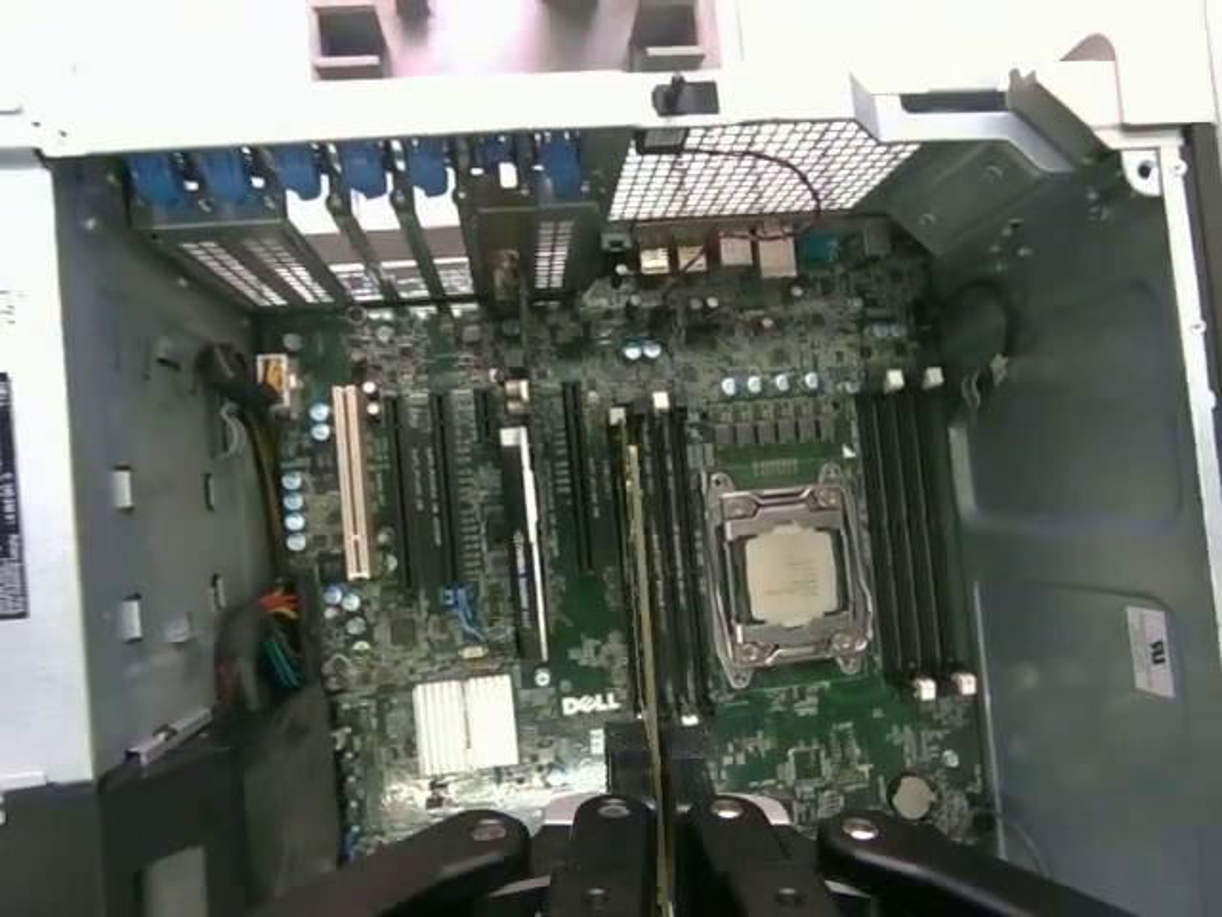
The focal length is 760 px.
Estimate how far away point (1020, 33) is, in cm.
41.2
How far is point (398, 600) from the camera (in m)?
0.345
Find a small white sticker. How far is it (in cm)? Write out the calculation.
Position in the image: (1144, 656)
Opposite edges: (1145, 608), (1156, 695)
Size in pixels = sqrt((1156 - 1145)^2 + (695 - 608)^2) = 88 px
Real size: about 3.1 cm
Depth = focal length * real size / size in pixels = 760 * 3.1 / 88 = 26.8 cm
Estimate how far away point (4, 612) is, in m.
0.193
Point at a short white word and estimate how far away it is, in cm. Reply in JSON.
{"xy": [587, 705], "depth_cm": 35.2}
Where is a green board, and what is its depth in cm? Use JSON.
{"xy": [776, 723], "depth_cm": 36.1}
